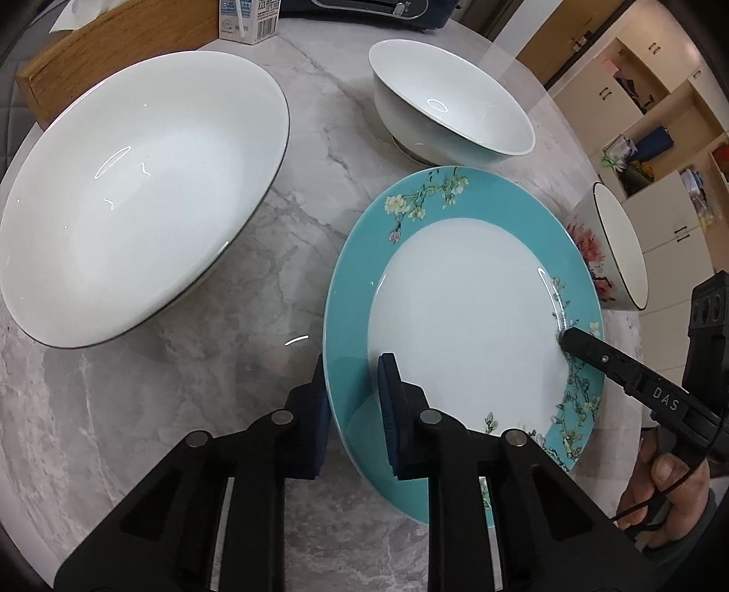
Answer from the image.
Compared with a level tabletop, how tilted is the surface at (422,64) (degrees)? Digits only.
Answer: 47
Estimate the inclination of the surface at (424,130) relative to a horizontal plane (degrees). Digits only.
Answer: 68
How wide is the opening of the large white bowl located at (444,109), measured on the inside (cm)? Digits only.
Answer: 10.6
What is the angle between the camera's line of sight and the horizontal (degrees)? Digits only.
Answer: 68
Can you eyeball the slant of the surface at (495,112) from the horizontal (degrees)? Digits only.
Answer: 55
